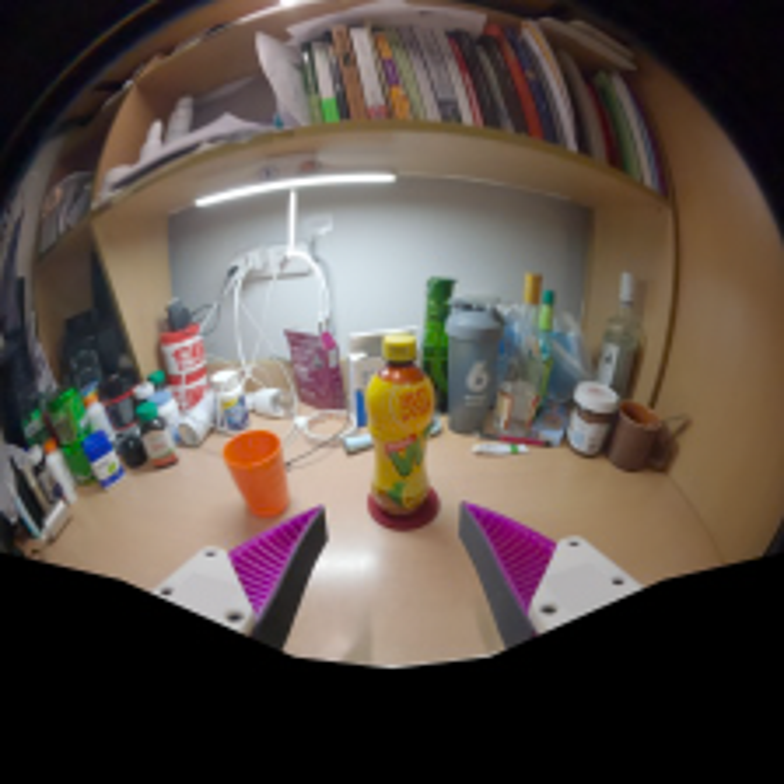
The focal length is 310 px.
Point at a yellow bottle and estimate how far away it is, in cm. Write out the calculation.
Position in the image: (400, 400)
Edges: (372, 433), (425, 431)
Size in pixels = √((425 - 372)² + (433 - 431)²) = 53 px
True size ≈ 4.9 cm
Depth = focal length · true size / size in pixels = 310 · 4.9 / 53 = 28.7 cm
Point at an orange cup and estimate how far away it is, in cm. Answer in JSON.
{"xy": [264, 484], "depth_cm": 31.7}
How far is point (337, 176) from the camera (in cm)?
34.5
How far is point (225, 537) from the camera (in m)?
0.305
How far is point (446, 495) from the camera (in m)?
0.391
